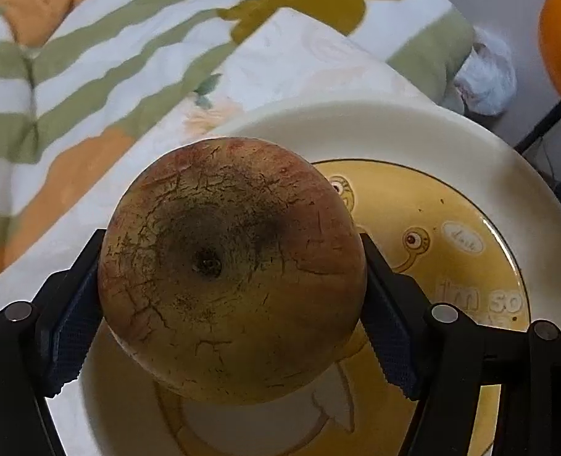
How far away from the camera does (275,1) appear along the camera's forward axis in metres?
0.366

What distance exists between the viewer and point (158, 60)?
1.257 ft

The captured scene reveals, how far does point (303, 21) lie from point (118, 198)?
0.482ft

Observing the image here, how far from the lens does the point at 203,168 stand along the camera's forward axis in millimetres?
89

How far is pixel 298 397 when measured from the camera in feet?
0.458

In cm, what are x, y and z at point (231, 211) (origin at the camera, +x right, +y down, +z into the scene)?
(-1.1, -0.4, 8.5)

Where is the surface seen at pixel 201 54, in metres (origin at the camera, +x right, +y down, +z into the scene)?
(-0.083, -0.184, 0.368)

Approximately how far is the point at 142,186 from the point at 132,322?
0.111 ft

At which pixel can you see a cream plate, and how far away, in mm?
[539, 192], 138 mm

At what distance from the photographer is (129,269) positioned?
8.3cm

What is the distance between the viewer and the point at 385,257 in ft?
0.525

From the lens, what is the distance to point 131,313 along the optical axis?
82mm

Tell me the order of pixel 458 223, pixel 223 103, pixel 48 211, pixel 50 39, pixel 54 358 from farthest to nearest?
pixel 50 39, pixel 48 211, pixel 223 103, pixel 458 223, pixel 54 358

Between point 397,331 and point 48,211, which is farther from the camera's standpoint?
point 48,211

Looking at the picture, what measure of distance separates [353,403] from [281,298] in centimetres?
8.4

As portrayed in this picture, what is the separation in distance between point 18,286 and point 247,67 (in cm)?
17.8

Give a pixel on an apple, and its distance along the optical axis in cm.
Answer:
[230,273], 8.4 cm

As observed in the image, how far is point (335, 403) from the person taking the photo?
0.139m

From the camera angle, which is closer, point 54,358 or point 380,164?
point 54,358
